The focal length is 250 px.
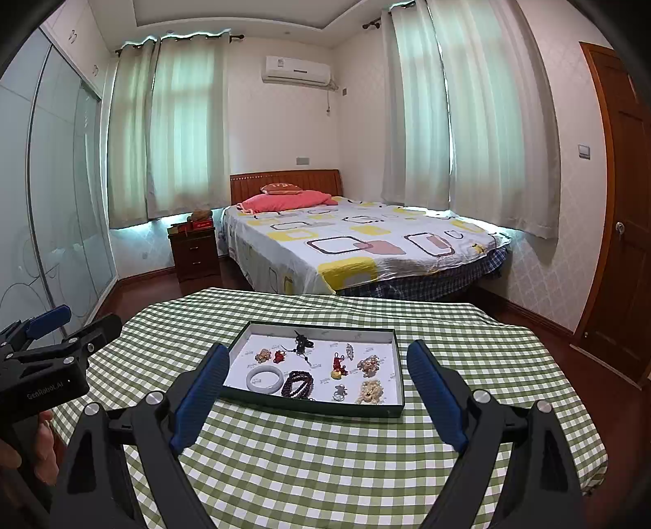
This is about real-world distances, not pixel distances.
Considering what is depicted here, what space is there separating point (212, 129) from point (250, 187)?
796 mm

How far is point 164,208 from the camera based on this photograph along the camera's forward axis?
6.865ft

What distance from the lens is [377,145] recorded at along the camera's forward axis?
2408 mm

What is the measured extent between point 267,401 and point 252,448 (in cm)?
8.6

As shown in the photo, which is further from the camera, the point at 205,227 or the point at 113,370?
the point at 205,227

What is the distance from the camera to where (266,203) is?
89.49 inches

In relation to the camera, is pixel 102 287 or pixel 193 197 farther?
pixel 193 197

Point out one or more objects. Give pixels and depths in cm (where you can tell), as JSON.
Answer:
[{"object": "pale jade bangle", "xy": [264, 380]}, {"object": "green checked tablecloth", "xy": [325, 461], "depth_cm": 26.4}, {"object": "shallow dark-rimmed tray", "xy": [309, 408], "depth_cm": 34.3}, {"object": "black cord pendant", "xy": [302, 344]}, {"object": "wooden door", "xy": [628, 203]}]

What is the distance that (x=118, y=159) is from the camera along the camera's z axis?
1699 mm

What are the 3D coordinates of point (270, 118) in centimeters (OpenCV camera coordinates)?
(-62.2, -171.6, 251.7)

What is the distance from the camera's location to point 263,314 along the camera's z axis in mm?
651

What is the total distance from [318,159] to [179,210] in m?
1.753

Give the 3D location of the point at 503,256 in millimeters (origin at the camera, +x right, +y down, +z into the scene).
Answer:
(1144, -70, 1320)

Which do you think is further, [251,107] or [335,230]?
[251,107]

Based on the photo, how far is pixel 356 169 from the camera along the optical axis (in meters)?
2.818

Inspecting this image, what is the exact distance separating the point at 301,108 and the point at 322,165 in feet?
2.597

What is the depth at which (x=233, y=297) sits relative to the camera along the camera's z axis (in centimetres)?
80.3

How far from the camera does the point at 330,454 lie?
10.86 inches
